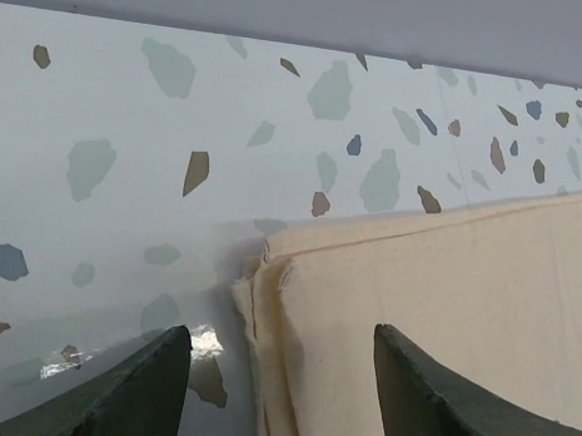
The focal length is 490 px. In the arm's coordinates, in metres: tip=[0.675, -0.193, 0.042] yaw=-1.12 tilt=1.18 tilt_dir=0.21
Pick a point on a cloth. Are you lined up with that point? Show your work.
Cloth: pixel (558, 302)
Where the gripper would land if it went straight down: (260, 338)
Offset right in the image ≈ 0.181 m
Offset up in the image ≈ 0.029 m
Image right, in the arm's axes = (cos(yaw), sin(yaw)) = (cos(-1.12), sin(-1.12)) = (0.436, -0.900)
Image up, in the arm's axes = (-sin(yaw), cos(yaw)) = (0.900, 0.436)
Move = offset right × image right + offset up × image up = 0.181 × (0.436, -0.900) + 0.029 × (0.900, 0.436) = (0.105, -0.150) m
Target = tip + move = (0.675, -0.193) + (0.105, -0.150) = (0.780, -0.343) m
Distance to move = √(0.105² + (-0.150)²) = 0.183 m
Lined up (within 0.02 m)? 0.183 ≥ 0.02, so no
